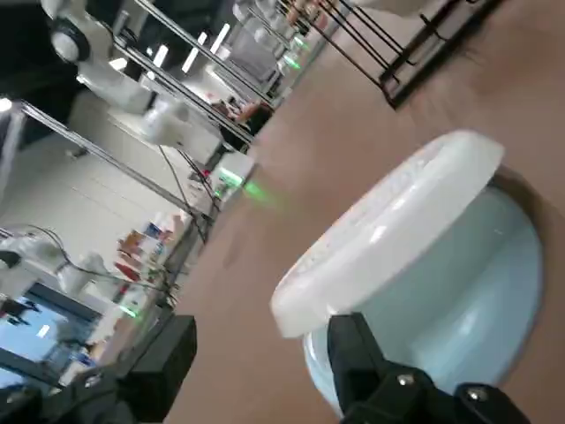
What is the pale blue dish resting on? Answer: A brown tabletop
Pixel <294, 385> and the blue plate seen at <452, 309>: which of them is farther from the lens? Answer: pixel <294, 385>
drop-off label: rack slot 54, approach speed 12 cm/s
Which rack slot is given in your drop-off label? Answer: The drop-off label gives rack slot 54.
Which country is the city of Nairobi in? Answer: Kenya
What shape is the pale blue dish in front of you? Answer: The pale blue dish is round.
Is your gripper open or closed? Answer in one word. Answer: Open
